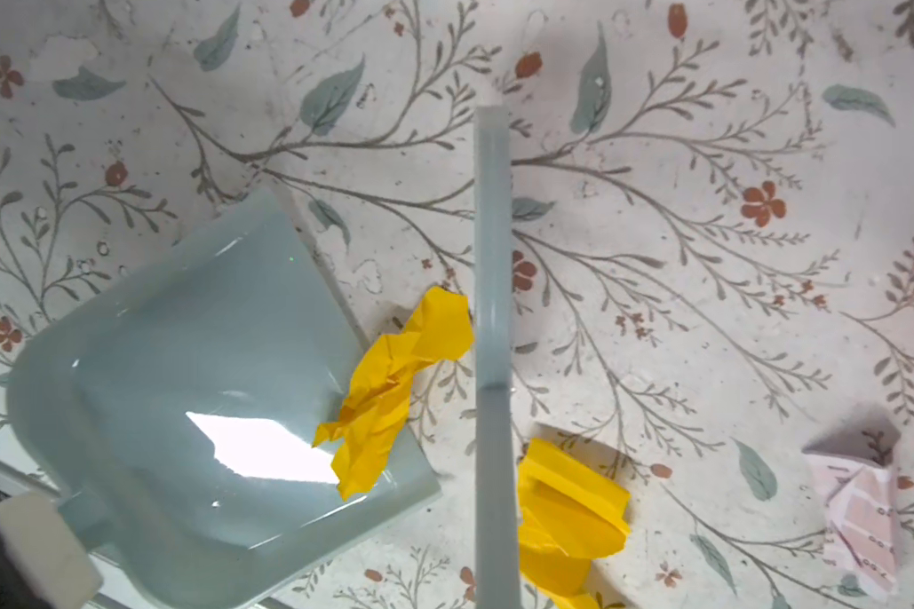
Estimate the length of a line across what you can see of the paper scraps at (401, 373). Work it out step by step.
Physical span ≈ 8.7 cm
Edges: (334, 471), (458, 294)
Span in the image = √((458 − 334)² + (471 − 294)²) = 216 px
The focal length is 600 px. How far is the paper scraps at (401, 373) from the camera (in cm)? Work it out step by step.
Depth = focal length × physical span / span in the image = 600 × 8.7 / 216 = 24.2 cm
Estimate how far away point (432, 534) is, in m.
0.261
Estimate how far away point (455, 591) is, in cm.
26.8
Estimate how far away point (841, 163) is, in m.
0.195
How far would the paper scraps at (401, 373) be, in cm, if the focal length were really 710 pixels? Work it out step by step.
Depth = focal length × physical span / span in the image = 710 × 8.7 / 216 = 28.6 cm
